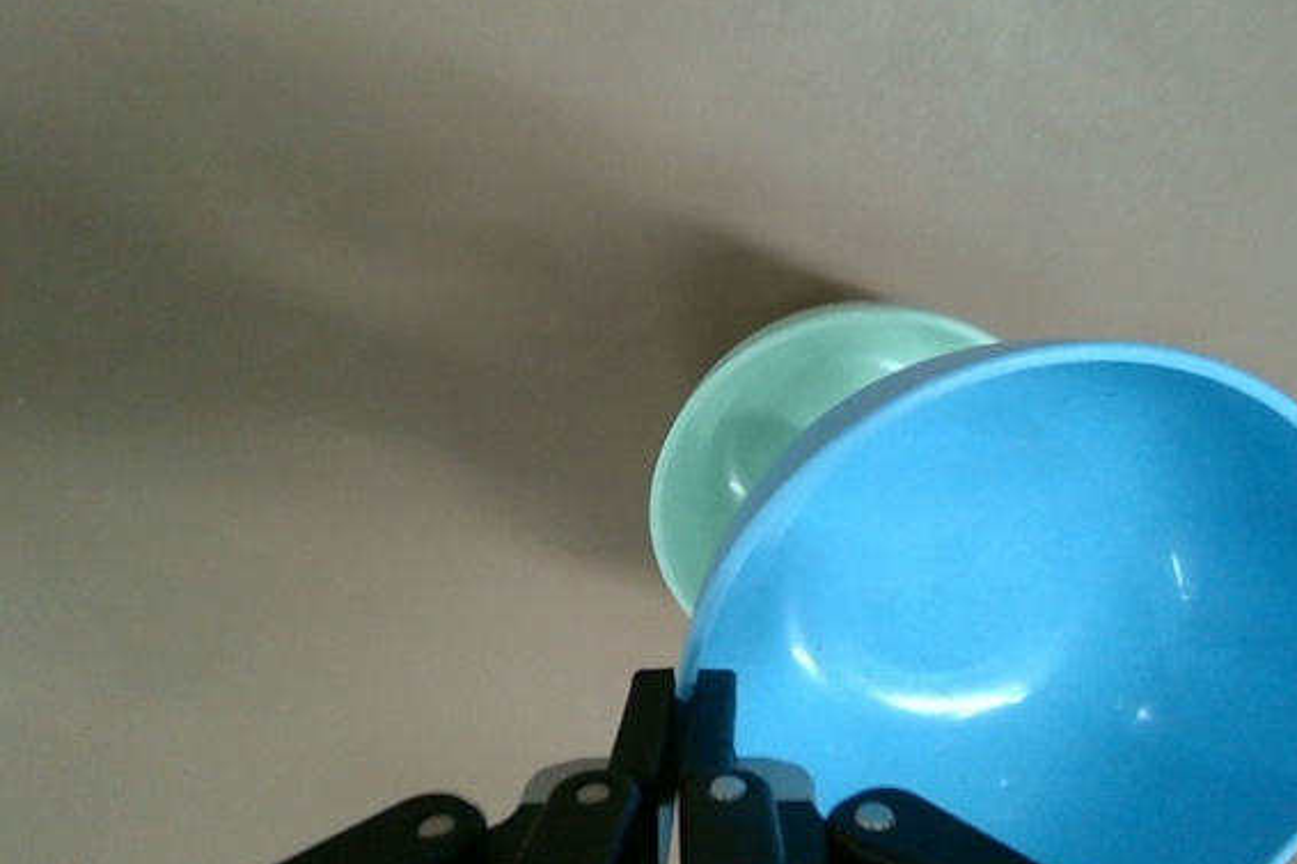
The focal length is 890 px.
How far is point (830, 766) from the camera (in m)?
0.188
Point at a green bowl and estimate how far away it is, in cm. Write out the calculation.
Pixel: (745, 457)
Edge pixels: (651, 536), (904, 308)
Span in pixels = √((904 - 651)² + (536 - 308)²) = 341 px
Real span ≈ 10.6 cm
Depth = focal length × real span / span in pixels = 890 × 10.6 / 341 = 27.7 cm
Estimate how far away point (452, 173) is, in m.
0.286
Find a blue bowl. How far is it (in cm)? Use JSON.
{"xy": [1078, 608], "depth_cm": 19.3}
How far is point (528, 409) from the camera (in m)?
0.319
